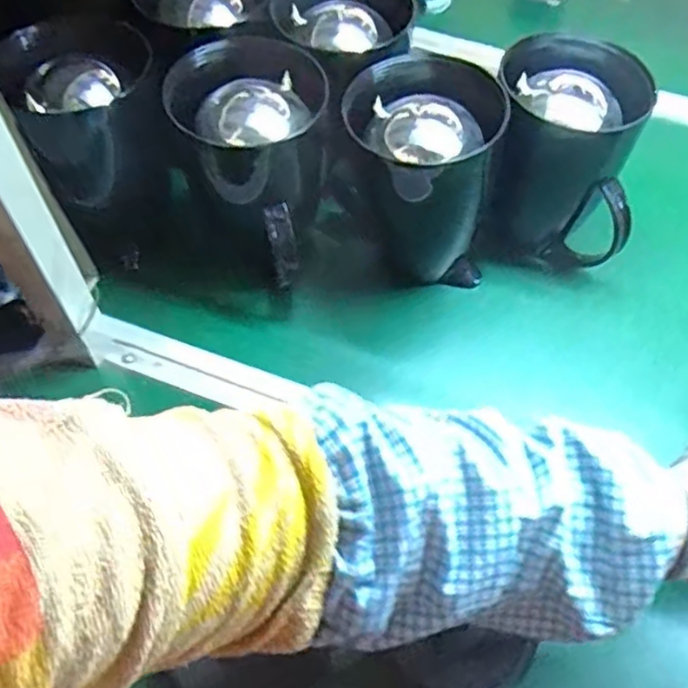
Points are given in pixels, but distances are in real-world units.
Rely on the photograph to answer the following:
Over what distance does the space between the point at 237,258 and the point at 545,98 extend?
0.34 metres

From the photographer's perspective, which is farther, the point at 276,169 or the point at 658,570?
the point at 276,169

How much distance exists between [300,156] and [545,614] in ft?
1.42

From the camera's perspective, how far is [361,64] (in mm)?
571

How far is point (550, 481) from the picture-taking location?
0.35 meters

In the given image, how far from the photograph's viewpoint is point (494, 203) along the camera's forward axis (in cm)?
64.0

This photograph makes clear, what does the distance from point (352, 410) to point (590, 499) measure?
0.455ft

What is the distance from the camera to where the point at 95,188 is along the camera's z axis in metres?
0.64

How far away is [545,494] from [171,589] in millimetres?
185

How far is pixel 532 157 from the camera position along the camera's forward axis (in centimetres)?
58.5

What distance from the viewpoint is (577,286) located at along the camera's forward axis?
26.42 inches

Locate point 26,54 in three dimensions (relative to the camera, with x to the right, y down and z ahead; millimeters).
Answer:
(-262, -241, 577)

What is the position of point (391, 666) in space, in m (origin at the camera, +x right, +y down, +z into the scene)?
(0.034, 0.224, 0.484)

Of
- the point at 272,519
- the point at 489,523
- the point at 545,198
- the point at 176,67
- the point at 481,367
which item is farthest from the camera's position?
the point at 481,367

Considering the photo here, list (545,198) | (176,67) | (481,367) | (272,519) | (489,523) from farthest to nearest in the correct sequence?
1. (481,367)
2. (545,198)
3. (176,67)
4. (489,523)
5. (272,519)

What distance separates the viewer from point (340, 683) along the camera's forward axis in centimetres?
48.2

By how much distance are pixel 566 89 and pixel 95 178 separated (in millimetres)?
426

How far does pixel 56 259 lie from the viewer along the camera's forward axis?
53.8 cm

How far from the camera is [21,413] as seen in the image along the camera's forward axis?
0.26 metres

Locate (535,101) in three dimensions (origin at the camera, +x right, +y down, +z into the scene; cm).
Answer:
(16.6, -21.0, 58.3)

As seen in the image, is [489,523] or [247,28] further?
[247,28]

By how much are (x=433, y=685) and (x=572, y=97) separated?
0.48 metres

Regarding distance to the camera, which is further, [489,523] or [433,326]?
[433,326]
